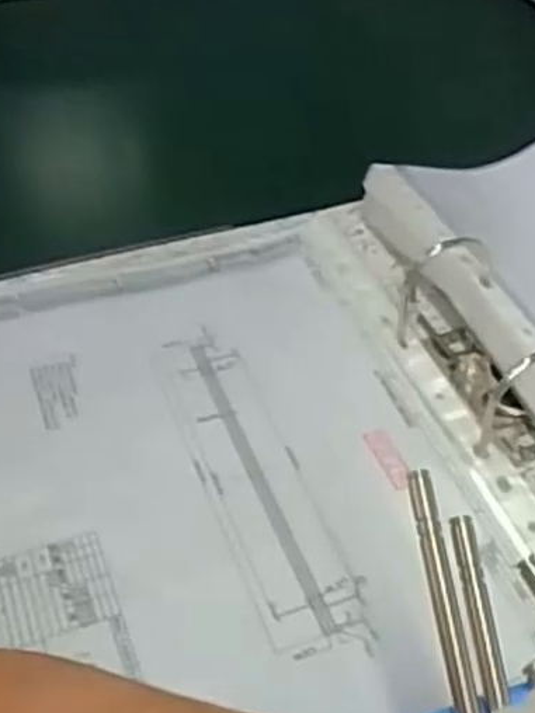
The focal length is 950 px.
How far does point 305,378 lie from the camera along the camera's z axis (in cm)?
46.8

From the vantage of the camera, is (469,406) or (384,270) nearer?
(469,406)

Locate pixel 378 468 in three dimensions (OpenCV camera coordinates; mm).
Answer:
(51, 51, 434)

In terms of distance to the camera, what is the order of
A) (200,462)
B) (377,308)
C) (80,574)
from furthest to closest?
(377,308) > (200,462) > (80,574)

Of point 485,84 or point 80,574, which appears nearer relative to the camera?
point 80,574

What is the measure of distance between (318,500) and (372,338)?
0.327 feet

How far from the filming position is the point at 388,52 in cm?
74.6

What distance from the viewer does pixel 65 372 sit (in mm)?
463

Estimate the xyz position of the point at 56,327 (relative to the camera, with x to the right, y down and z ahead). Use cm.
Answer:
(-10.2, -1.4, 47.9)

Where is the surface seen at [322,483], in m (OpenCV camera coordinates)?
(0.025, 0.057, 0.431)

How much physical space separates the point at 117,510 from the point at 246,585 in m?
0.067

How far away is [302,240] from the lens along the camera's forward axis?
53.3 centimetres

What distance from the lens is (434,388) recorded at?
45.8 centimetres

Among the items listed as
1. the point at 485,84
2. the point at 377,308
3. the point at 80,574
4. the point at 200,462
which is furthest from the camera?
the point at 485,84

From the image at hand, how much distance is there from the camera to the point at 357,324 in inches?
19.26

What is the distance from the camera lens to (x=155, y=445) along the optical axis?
0.440 metres

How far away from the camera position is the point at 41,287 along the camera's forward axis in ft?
1.638

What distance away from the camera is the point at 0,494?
41.6 centimetres

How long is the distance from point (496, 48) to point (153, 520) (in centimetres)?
49.9

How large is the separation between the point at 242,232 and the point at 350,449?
0.159 metres

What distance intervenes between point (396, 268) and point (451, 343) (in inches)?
2.41

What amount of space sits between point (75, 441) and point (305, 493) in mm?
106

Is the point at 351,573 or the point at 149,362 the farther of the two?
the point at 149,362
